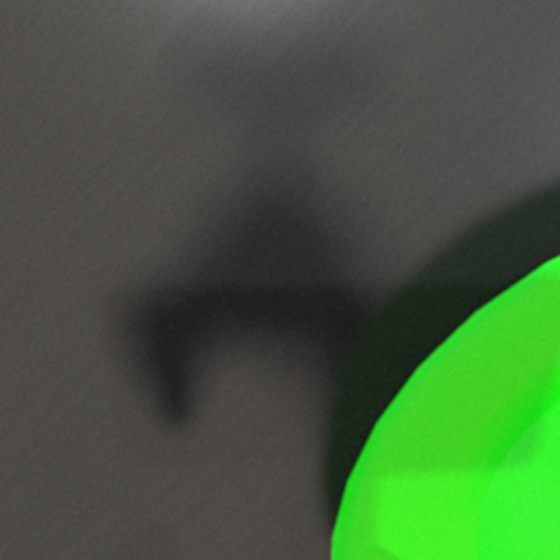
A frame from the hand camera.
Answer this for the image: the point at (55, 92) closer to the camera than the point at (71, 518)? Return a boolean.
True
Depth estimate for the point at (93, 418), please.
13.8 centimetres.
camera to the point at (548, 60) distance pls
11.9 centimetres.
